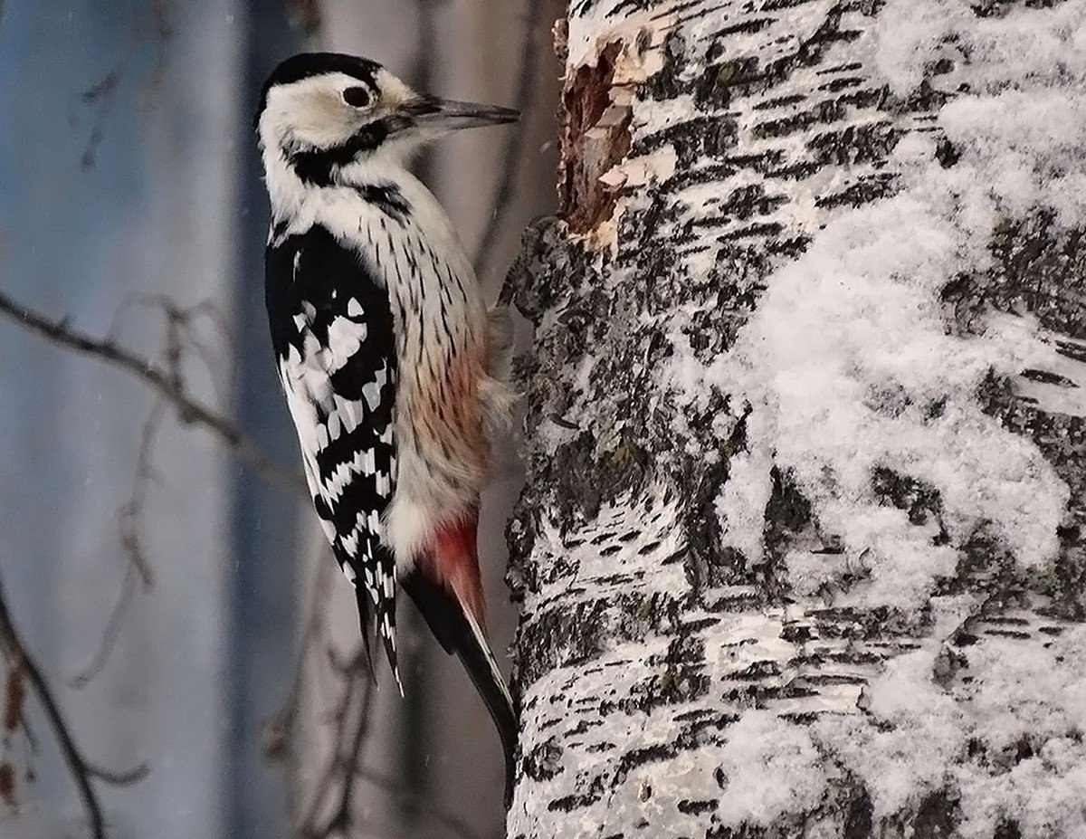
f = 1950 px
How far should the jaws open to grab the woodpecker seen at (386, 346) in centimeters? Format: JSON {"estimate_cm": 6.9}
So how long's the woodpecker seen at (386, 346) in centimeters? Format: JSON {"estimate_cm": 23.0}
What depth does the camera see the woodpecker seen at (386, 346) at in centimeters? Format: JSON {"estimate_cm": 57.7}
